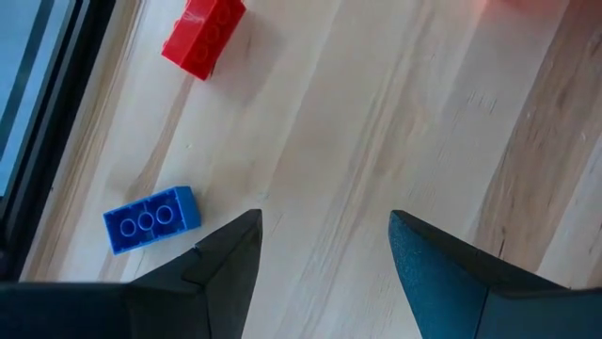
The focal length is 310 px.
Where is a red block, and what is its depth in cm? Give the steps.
Position in the image: (203, 35)
Edge pixels: (180, 18), (226, 43)
Size in pixels = sqrt((226 - 180)**2 + (43 - 18)**2) = 52 px
Physical size ~ 3.5 cm
Distance = focal length * physical size / size in pixels = 310 * 3.5 / 52 = 20.9 cm
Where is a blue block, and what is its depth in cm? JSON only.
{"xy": [150, 218], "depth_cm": 22.1}
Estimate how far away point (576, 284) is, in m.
0.18
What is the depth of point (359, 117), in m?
0.20
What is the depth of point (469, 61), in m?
0.19
